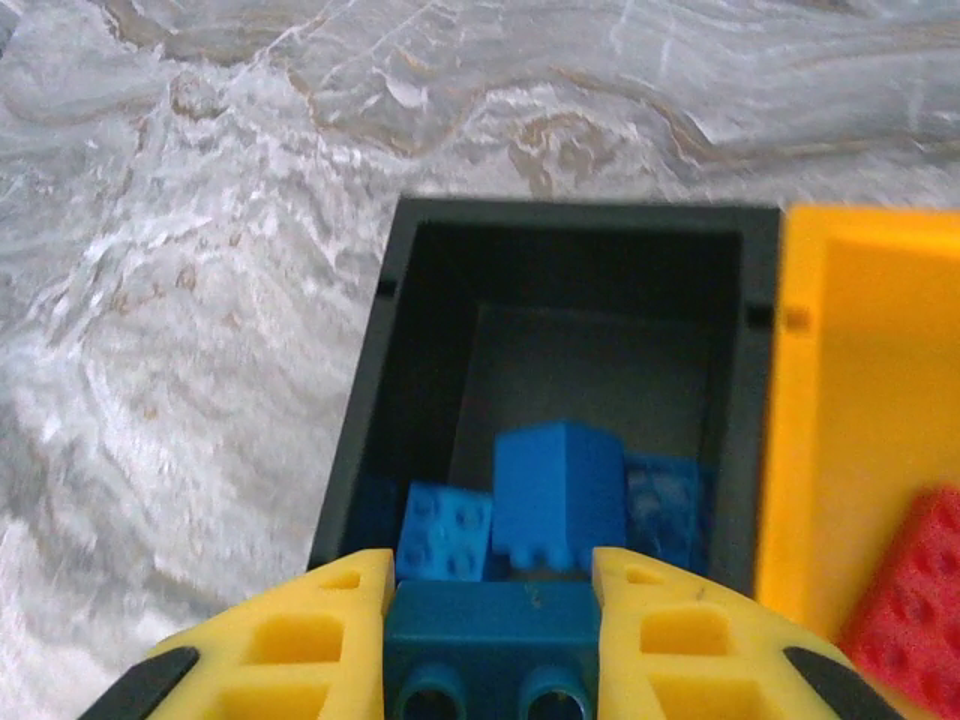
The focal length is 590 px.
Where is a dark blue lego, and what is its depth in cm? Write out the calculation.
Position in the image: (492, 648)
Endpoints: (384, 651), (596, 651)
Size in pixels = 596 - 384 = 212 px
Physical size ≈ 2.3 cm
Depth = focal length × physical size / size in pixels = 590 × 2.3 / 212 = 6.4 cm
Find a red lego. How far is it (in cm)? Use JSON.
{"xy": [908, 600], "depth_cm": 17.7}
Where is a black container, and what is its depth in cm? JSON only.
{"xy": [375, 374], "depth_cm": 18.4}
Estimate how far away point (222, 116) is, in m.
0.35
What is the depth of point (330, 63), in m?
0.34
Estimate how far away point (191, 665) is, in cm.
6.0
